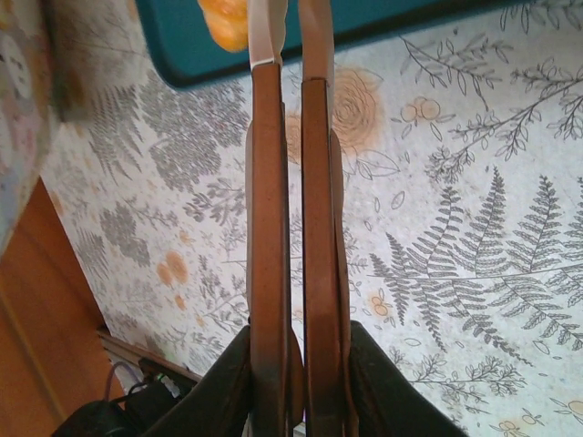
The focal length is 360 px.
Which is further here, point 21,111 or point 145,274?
point 145,274

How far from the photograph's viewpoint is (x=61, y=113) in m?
0.451

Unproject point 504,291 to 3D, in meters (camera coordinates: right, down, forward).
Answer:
(0.103, 0.034, 0.172)

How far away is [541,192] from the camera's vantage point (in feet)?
0.484

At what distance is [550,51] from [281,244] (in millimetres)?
130

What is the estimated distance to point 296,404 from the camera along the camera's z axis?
79mm

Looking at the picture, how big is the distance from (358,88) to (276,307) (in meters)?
0.144

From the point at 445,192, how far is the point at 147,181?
11.94 inches

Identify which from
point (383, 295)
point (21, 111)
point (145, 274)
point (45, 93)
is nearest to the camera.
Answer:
point (383, 295)

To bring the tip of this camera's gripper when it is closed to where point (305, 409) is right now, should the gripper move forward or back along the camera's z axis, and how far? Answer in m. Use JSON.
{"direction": "back", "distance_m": 0.023}

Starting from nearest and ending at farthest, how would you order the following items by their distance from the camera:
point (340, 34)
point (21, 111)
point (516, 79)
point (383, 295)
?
point (516, 79) → point (340, 34) → point (383, 295) → point (21, 111)

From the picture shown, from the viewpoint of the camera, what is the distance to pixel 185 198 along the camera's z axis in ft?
1.095

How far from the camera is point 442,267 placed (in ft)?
0.621

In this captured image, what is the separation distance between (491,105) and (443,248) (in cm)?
7.4

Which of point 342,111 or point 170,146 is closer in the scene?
point 342,111

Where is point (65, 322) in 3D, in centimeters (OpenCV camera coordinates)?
(-45.6, 20.2, 70.3)

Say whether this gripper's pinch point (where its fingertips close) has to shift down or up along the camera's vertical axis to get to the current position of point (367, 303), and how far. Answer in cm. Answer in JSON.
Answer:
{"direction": "down", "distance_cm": 2.1}

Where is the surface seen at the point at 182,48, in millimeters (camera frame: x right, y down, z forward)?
(-80, -126, 256)

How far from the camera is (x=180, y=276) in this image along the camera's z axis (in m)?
0.399

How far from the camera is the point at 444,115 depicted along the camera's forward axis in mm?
162

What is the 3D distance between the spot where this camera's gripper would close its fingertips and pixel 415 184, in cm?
11.8

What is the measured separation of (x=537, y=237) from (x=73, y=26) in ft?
1.447

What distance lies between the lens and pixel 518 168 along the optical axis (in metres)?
0.150

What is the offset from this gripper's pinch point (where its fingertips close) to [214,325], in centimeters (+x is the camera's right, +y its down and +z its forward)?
(-8.8, 8.1, 29.2)

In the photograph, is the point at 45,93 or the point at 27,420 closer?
the point at 45,93

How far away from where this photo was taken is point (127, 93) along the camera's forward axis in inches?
13.18

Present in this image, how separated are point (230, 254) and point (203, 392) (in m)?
0.260
